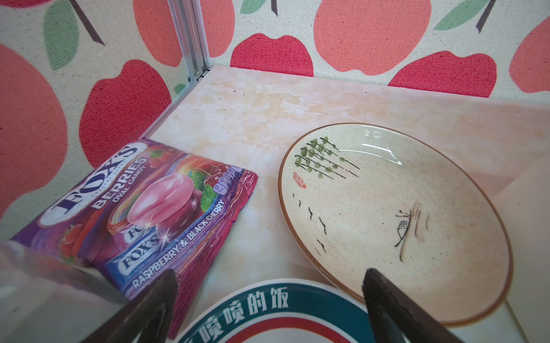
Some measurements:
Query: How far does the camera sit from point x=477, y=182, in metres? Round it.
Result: 0.21 m
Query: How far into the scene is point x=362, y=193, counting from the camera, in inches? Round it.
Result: 8 in
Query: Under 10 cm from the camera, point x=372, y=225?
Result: No
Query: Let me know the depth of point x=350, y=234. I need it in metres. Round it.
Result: 0.17 m
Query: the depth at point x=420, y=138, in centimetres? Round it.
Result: 26 cm
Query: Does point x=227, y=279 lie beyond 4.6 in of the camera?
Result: Yes
